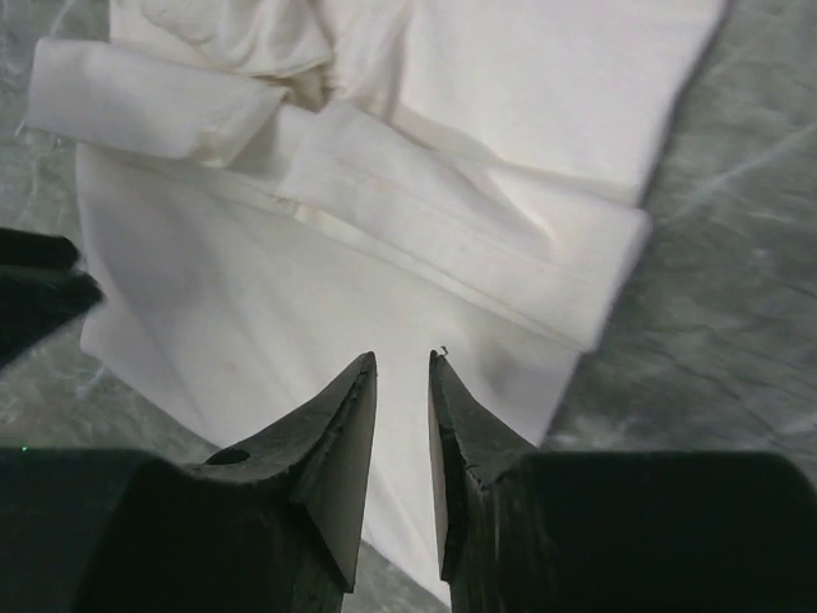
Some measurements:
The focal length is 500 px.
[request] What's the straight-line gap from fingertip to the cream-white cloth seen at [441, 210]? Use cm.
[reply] 4.9 centimetres
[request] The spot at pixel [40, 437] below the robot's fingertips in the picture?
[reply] yes
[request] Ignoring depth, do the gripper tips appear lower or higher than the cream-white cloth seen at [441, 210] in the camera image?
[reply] lower
